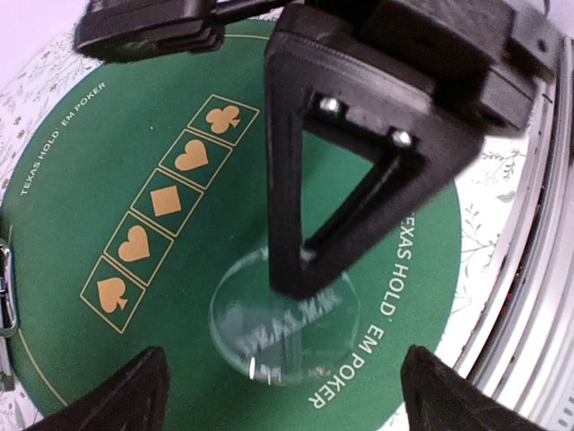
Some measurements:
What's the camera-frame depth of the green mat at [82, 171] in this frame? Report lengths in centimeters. 25.9
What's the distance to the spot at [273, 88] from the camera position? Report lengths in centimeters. 7.7
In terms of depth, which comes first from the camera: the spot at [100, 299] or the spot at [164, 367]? spot at [164, 367]
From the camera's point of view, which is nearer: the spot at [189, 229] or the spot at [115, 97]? spot at [189, 229]
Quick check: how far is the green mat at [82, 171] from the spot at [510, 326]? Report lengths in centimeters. 41.2
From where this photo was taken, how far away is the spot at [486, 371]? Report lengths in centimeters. 17.7
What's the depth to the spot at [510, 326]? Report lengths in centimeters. 18.6
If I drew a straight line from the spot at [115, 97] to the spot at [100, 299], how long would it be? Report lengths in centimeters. 21.9
